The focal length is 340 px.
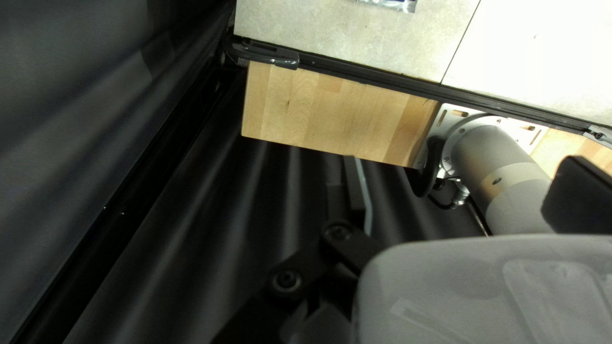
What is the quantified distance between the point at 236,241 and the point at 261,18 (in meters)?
0.402

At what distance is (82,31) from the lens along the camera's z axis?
39.7 cm

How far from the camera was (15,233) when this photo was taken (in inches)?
15.59

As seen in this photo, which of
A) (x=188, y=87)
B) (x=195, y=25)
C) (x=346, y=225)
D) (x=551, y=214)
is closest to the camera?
(x=346, y=225)

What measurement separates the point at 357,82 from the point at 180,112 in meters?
0.673

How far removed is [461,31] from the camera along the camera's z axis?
46.0cm

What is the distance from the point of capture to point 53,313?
50.5cm

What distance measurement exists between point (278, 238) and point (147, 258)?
0.783 ft

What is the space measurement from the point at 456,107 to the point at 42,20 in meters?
0.519

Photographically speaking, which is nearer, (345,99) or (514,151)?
(514,151)

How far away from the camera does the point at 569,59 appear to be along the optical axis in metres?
0.483

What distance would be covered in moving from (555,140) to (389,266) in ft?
2.036

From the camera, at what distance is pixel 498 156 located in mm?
453

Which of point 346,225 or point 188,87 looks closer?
point 346,225

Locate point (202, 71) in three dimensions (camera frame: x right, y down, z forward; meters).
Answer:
(-0.369, -0.363, 1.218)

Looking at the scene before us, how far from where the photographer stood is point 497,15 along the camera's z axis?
448 millimetres

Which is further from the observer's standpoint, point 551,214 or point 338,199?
point 551,214

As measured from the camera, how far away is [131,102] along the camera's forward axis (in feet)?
1.970

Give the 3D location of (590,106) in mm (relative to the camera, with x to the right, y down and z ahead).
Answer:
(437, -104, 526)

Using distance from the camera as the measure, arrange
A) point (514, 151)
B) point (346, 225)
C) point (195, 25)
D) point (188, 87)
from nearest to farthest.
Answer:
point (346, 225) → point (514, 151) → point (195, 25) → point (188, 87)

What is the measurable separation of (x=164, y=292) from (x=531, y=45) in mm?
659

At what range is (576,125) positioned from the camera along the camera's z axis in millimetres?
530

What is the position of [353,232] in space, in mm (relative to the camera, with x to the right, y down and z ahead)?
(14, 18, 105)
